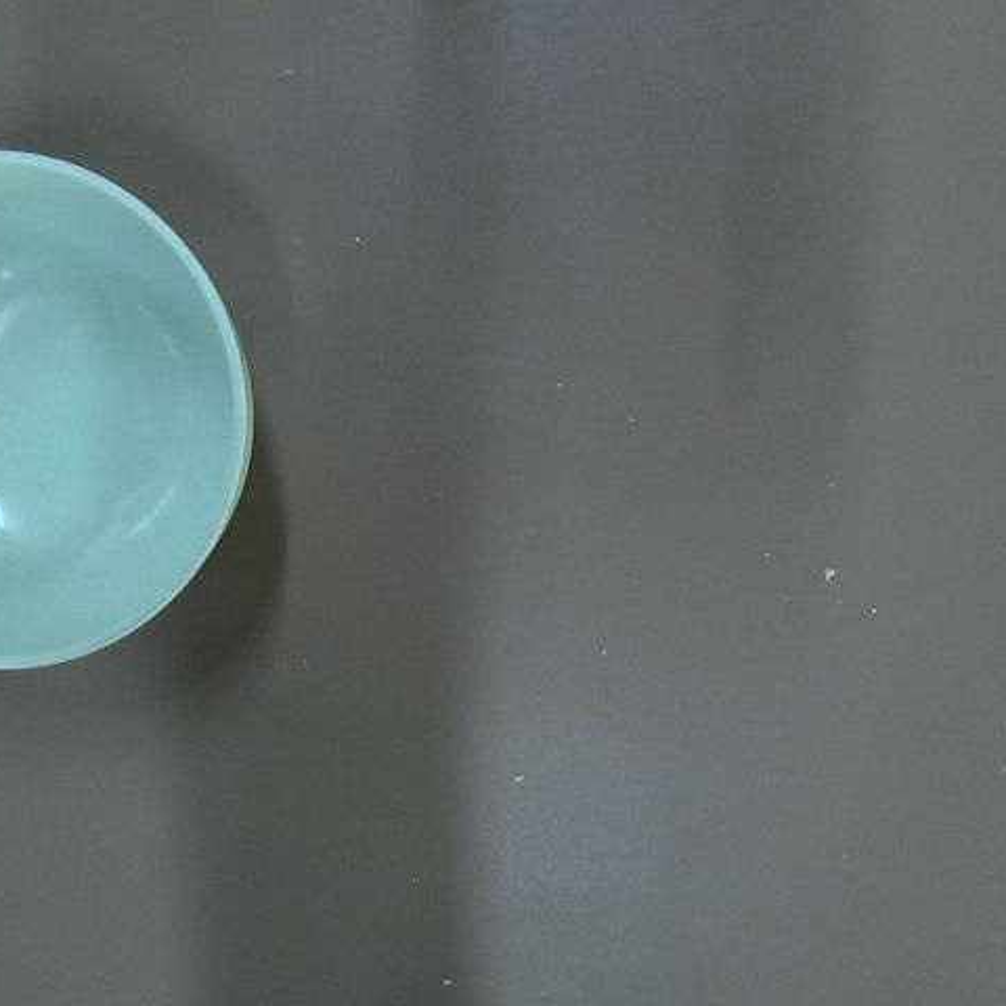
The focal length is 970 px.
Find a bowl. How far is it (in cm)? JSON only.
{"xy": [28, 378], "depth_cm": 30.8}
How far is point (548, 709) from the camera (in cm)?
30.2
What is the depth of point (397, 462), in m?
0.301
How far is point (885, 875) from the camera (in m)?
0.298
